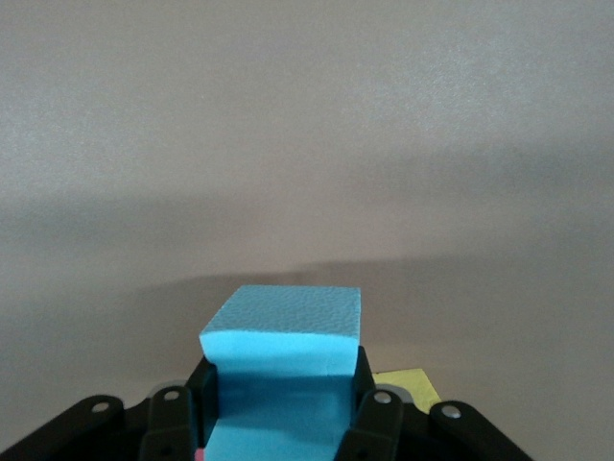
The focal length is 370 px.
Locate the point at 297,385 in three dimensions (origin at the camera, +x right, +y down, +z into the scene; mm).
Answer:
(-4, 53, 130)

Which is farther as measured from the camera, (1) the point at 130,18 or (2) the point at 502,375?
(2) the point at 502,375

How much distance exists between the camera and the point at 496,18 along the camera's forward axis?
219mm

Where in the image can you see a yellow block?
(410, 385)

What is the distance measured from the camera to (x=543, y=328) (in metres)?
0.265

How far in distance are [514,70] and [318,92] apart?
0.122 metres

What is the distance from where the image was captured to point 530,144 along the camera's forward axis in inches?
9.30

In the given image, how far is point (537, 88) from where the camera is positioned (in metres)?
0.229

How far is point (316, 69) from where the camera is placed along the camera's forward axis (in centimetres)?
21.9

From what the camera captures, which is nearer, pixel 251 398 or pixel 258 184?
pixel 251 398

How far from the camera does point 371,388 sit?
0.404 feet

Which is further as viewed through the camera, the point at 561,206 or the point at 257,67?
the point at 561,206

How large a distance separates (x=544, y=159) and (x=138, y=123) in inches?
10.04

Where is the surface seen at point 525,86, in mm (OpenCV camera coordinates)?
(133, -91, 228)

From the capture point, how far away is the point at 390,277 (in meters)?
0.250

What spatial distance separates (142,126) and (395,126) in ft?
0.501

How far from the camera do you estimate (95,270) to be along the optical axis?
237mm

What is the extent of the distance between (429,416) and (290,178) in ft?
0.516
